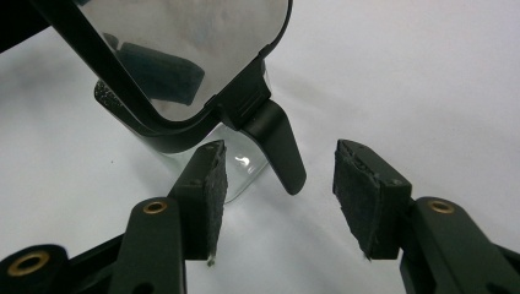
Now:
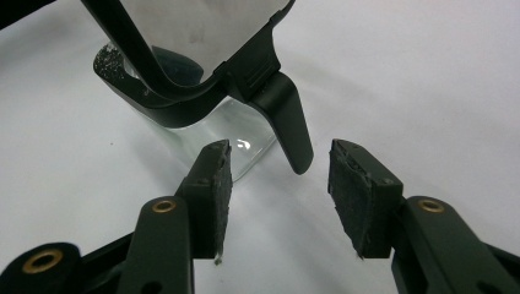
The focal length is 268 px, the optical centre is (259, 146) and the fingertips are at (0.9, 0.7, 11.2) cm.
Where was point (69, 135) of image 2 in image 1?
[70, 153]
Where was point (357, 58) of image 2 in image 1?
[351, 77]
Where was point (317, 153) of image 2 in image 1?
[310, 173]
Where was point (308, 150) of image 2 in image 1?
[300, 171]
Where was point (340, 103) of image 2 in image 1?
[334, 122]
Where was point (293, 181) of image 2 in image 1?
[289, 200]
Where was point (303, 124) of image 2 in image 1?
[295, 148]
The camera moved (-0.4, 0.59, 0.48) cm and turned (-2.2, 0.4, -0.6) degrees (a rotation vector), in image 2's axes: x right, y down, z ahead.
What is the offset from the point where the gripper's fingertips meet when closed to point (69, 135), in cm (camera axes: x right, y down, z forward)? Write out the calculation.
Match in image 1: (70, 153)
Lens distortion: small
Corrected for the turn = (70, 153) rotated by (2.2, -0.4, 0.6) degrees = (67, 141)
Disparity in y = 141 − 135 = 6 px, too small to triangulate
Depth ≈ 22.9 cm
Right of the camera ≈ -16.5 cm
Down from the camera ≈ -1.0 cm
Offset = (right, down, depth) − fingertips = (-16.5, -1.0, 22.9) − (0.9, 0.7, 11.2) = (-17.4, -1.7, 11.7) cm
Would closing now pinch that exact spot? no
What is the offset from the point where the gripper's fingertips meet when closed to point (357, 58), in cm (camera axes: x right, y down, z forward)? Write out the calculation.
Match in image 1: (351, 77)
Lens distortion: small
Corrected for the turn = (351, 77) rotated by (2.2, -0.4, 0.6) degrees = (351, 67)
Disparity in y = 67 − 58 = 9 px, too small to triangulate
Depth ≈ 20.5 cm
Right of the camera = (x − centre x) × depth / focal length = (357 − 259) × 20.5 / 268 = 7.5 cm
Down from the camera = (y − centre y) × depth / focal length = (58 − 146) × 20.5 / 268 = -6.7 cm
Offset = (right, down, depth) − fingertips = (7.5, -6.7, 20.5) − (0.9, 0.7, 11.2) = (6.6, -7.4, 9.3) cm
Would closing now pinch that exact spot? no
